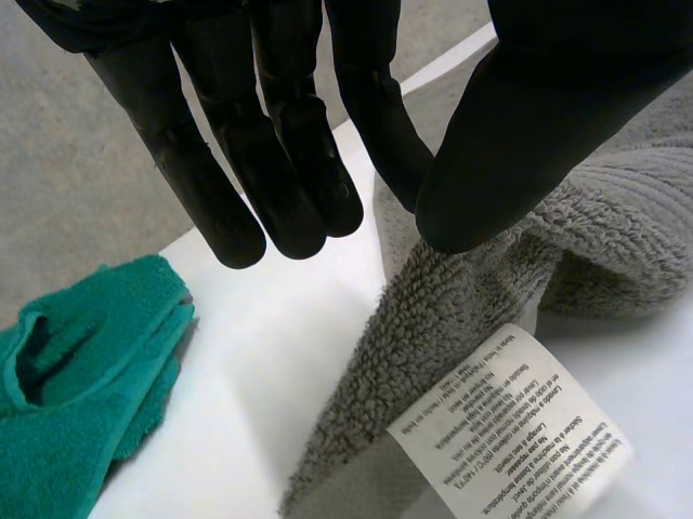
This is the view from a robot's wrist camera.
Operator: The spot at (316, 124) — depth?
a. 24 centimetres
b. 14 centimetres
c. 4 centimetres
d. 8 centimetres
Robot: b
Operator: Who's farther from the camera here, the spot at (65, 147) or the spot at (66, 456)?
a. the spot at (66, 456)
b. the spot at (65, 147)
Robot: b
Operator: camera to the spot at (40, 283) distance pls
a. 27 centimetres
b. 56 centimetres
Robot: b
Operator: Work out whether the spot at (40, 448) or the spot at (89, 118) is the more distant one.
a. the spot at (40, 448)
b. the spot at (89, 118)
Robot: b
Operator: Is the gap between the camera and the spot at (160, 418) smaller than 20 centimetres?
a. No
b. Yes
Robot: a
